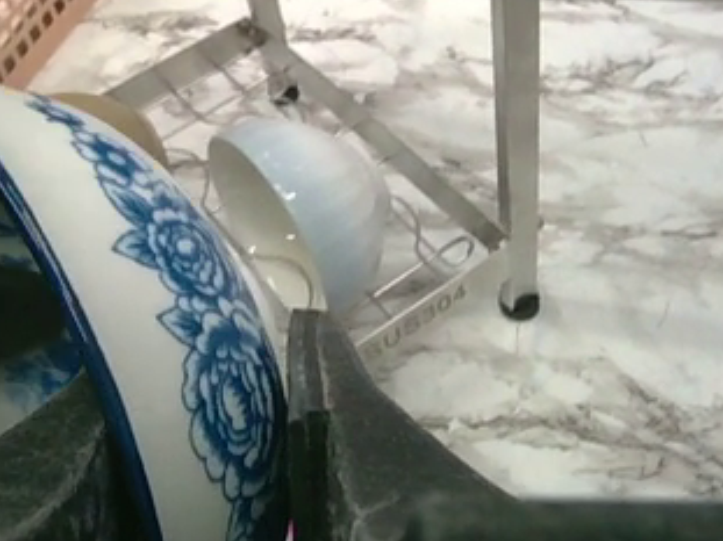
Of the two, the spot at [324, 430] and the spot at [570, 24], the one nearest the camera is the spot at [324, 430].
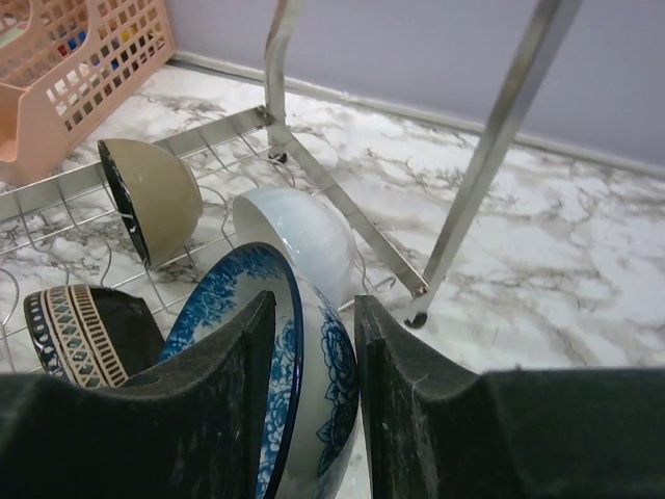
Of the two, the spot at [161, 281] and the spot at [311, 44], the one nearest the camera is the spot at [161, 281].
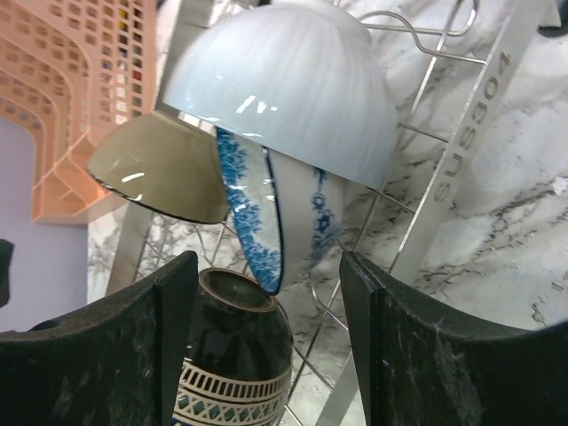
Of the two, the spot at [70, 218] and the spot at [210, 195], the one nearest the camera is the spot at [210, 195].
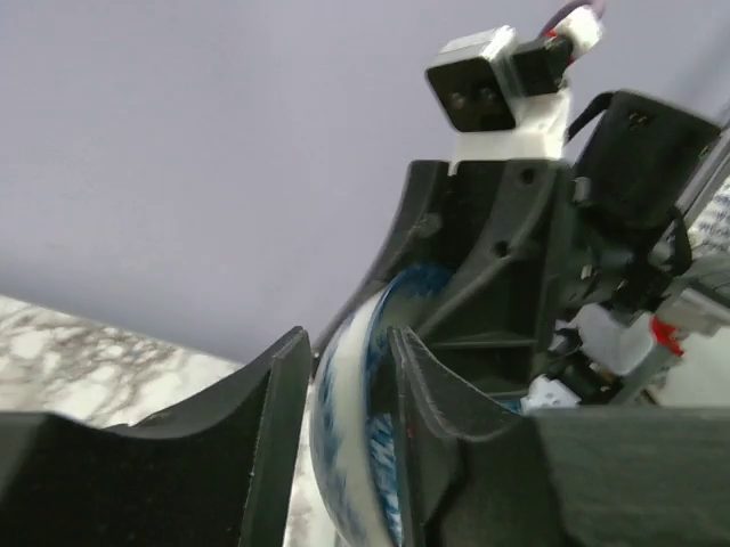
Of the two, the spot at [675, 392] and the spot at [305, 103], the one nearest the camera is the spot at [305, 103].
